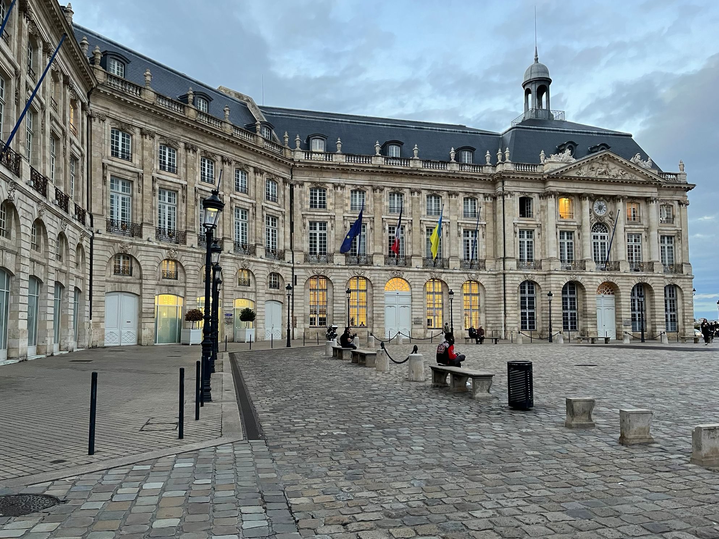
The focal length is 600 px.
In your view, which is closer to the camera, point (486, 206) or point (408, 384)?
point (408, 384)

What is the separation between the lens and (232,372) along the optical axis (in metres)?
19.0

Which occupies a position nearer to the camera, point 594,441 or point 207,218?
point 594,441

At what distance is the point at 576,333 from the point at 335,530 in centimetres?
5314

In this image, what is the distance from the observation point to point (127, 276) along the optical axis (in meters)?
35.0

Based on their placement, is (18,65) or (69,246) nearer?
(18,65)

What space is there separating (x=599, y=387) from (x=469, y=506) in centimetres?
1056

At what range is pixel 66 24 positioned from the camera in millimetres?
25658

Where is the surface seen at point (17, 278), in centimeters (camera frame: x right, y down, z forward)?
(-1171, 30, 2065)

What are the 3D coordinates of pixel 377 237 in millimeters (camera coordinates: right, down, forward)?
(1543, -2673, 50922)

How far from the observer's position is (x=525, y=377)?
11.1 meters

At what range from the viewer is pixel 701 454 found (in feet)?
23.1

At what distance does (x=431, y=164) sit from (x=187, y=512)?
49.3 metres

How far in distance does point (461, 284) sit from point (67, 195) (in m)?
33.8

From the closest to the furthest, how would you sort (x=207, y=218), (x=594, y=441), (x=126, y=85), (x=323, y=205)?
(x=594, y=441) < (x=207, y=218) < (x=126, y=85) < (x=323, y=205)

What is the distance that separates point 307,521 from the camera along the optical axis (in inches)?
202

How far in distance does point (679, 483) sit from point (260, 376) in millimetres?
13379

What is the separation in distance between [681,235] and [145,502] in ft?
199

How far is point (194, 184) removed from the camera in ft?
130

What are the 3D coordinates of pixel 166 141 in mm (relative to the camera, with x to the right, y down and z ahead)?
(-12140, -8051, 38099)

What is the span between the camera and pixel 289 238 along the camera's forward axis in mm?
48198

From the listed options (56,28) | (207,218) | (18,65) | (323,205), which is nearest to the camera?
(207,218)

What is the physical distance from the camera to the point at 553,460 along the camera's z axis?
7266mm
